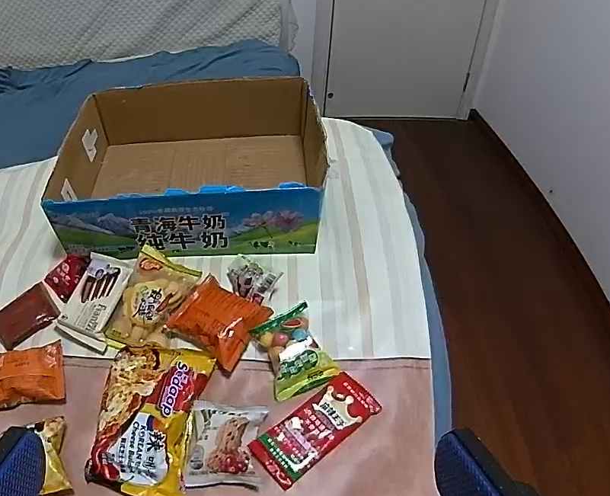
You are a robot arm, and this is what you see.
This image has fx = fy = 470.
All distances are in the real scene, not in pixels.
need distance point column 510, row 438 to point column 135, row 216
119.6 cm.
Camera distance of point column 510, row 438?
119.1 cm.
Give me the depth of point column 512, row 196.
191.1 cm.
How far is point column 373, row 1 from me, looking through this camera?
172.4 cm.
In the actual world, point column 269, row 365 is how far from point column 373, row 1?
170.7 cm.
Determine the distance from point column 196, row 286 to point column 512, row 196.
175.3 cm.
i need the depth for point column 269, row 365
48.5 cm.
